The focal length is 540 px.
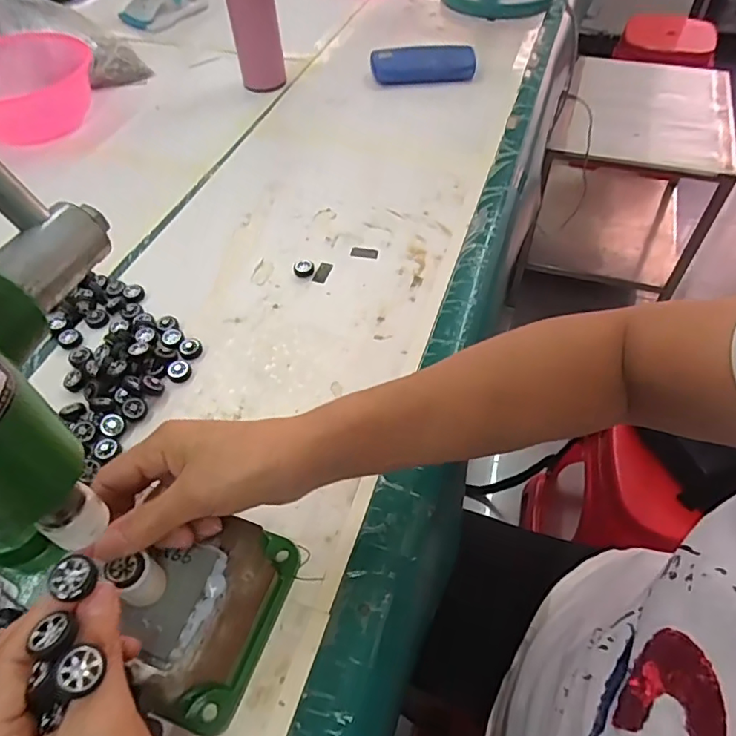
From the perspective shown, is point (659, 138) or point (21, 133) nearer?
point (21, 133)

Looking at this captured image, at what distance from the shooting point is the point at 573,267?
1.472 metres

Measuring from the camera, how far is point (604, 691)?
30.1 cm

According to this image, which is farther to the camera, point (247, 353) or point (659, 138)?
point (659, 138)

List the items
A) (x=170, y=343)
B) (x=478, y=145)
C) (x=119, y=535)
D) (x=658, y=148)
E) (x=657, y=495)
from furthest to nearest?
(x=658, y=148) → (x=657, y=495) → (x=478, y=145) → (x=170, y=343) → (x=119, y=535)

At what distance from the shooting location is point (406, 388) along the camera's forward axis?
327 millimetres

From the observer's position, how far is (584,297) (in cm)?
155.2

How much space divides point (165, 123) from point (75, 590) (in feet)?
2.288

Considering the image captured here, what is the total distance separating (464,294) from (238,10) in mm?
509

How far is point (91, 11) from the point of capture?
1.018m

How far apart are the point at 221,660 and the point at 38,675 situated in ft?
0.326

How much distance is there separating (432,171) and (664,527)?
566 mm

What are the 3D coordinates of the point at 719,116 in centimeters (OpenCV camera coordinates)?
(82.7, -59.3, 128.0)

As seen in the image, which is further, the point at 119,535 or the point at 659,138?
the point at 659,138

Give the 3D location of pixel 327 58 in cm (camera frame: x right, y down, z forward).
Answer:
(-5.8, -44.2, 77.8)

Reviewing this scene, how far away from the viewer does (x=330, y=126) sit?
0.701m

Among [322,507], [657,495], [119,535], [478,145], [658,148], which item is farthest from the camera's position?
[658,148]

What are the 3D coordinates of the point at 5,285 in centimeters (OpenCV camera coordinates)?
(-12.9, -2.9, 19.3)

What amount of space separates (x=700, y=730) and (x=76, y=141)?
86.4 cm

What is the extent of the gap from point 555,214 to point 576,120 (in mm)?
297

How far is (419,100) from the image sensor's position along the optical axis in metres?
0.739

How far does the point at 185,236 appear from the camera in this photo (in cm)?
57.5

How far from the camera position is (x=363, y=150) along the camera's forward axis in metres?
0.673
